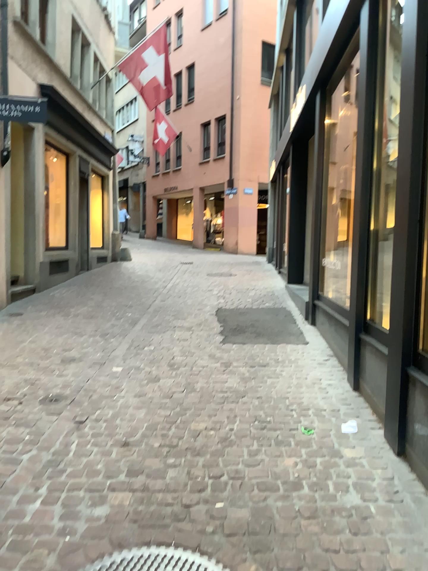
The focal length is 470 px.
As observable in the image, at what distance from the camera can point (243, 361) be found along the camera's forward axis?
4.43 m

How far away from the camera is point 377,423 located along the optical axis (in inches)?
121

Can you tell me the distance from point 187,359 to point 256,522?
8.25 ft

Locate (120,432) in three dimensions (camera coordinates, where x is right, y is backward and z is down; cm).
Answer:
(-58, -297, 96)

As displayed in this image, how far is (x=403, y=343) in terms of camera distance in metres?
2.49

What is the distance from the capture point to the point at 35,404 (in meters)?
3.42

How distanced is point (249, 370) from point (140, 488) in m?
1.96

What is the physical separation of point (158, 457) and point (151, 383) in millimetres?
1224

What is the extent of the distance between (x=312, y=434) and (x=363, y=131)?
215 cm

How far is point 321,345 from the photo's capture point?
16.2 ft

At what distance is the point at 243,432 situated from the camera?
296cm

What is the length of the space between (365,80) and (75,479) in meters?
3.24

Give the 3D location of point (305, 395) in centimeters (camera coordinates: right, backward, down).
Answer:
(70, -358, 87)

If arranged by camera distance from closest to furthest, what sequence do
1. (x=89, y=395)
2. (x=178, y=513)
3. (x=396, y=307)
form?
(x=178, y=513)
(x=396, y=307)
(x=89, y=395)

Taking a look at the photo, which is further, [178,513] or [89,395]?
[89,395]

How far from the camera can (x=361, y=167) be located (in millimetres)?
3410

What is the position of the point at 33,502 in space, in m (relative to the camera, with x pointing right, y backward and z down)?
(-0.85, -2.25, 1.06)

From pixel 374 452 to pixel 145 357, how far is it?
98.5 inches

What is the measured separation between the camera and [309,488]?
7.66 ft

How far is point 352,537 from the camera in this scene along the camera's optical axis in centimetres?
197

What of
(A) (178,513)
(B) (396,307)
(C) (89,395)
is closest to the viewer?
(A) (178,513)
